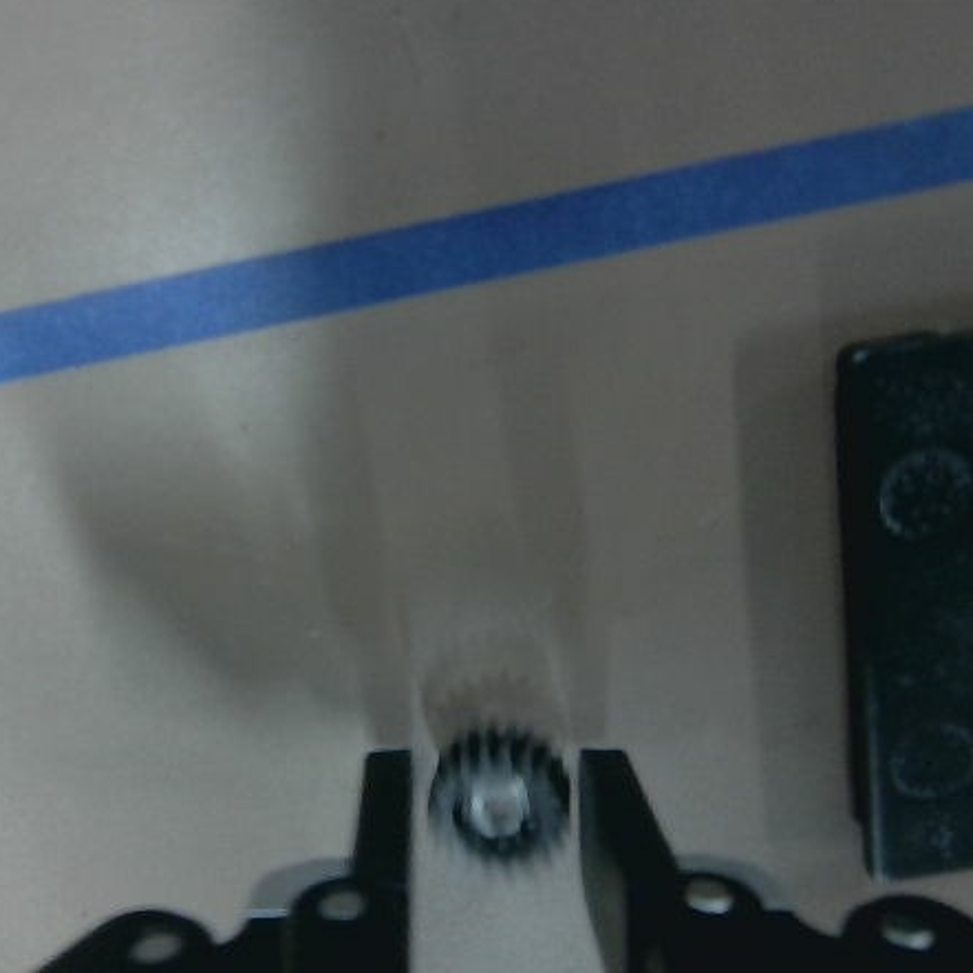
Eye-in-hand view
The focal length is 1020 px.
Centering the claw on the small black bearing gear means moving it 0.0 centimetres to the right and 0.8 centimetres up.
